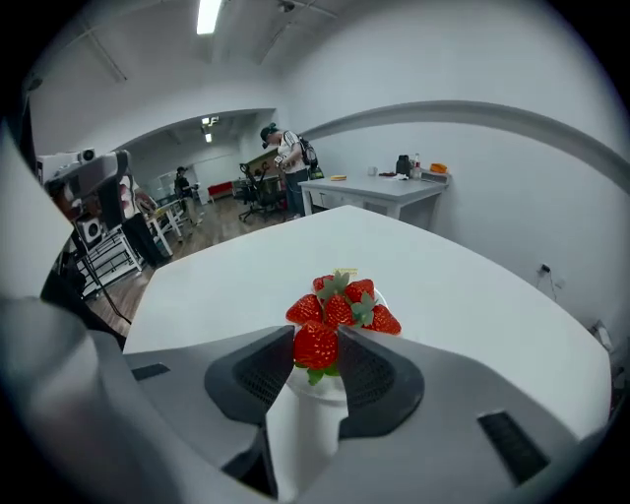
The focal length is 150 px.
Input: hey which is further back, point 226,226 or point 265,278
A. point 265,278
B. point 226,226
Output: B
Input: Need the closer of point 336,123 and point 229,220 to the camera.
A. point 229,220
B. point 336,123
Output: B
Input: how far is point 265,278 from point 430,205 in real life
A. 1.7 metres
B. 1.0 metres
Output: A
Input: Is point 299,132 more remote from the camera than point 430,205?
A. No
B. Yes
Output: B
